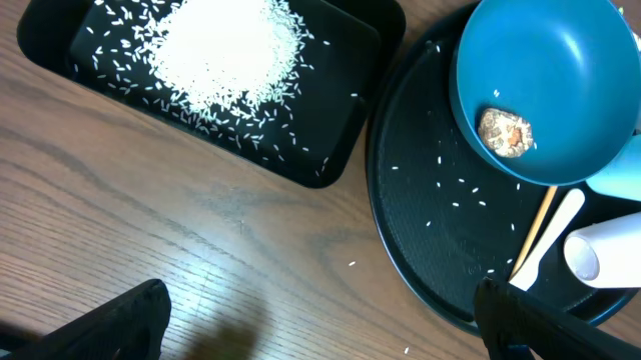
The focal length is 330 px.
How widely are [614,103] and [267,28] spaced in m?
0.36

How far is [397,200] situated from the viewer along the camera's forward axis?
32.5cm

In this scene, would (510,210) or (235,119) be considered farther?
(510,210)

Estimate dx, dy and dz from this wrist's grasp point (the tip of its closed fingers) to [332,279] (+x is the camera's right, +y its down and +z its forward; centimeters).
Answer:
(0.9, 6.3, 22.3)

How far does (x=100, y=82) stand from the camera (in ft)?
0.93

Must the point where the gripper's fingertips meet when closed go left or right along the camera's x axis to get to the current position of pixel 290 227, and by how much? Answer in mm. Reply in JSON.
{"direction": "left", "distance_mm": 30}

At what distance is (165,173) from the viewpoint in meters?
0.29

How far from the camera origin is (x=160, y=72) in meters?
0.29

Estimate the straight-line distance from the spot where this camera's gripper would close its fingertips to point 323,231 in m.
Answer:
0.22

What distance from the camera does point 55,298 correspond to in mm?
281

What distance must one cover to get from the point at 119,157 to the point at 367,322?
280 mm

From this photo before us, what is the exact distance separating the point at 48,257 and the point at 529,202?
0.47 m

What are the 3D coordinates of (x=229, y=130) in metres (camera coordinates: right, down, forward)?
(-0.087, -0.046, 0.301)

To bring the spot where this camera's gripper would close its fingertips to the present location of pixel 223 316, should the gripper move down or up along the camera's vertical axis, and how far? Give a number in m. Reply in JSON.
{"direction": "down", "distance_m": 0.094}

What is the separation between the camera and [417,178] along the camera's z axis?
1.077 ft

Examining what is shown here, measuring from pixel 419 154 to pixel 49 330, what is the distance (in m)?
0.37

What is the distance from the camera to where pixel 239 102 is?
11.91 inches

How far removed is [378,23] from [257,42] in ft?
0.39

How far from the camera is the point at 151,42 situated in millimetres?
291

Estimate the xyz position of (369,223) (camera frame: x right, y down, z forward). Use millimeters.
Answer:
(45, 43, 324)

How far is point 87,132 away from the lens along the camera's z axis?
0.934 feet

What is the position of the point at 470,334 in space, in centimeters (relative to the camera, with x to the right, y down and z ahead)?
(15.5, 16.3, 34.0)

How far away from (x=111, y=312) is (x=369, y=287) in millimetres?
280

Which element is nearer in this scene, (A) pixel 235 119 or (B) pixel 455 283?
(A) pixel 235 119

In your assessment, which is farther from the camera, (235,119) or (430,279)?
(430,279)
